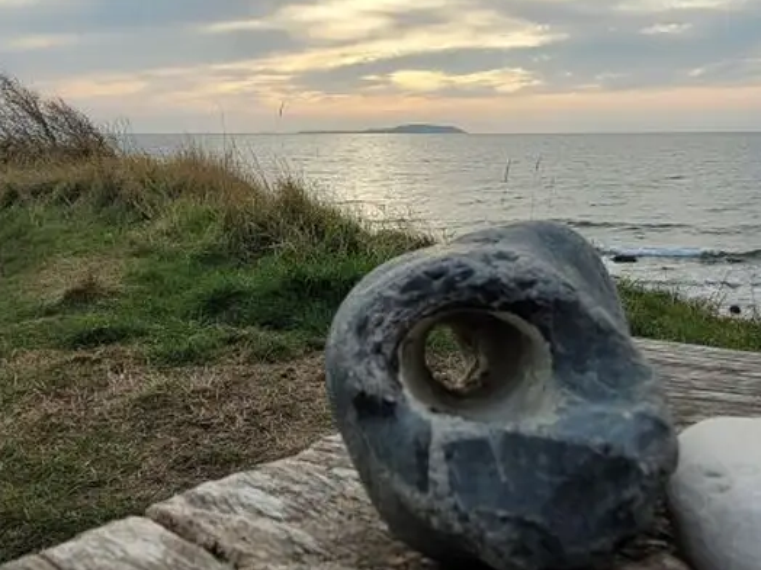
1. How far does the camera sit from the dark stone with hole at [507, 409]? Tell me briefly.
Looks like 226 millimeters.
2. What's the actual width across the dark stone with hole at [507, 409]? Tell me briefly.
About 55 millimeters.
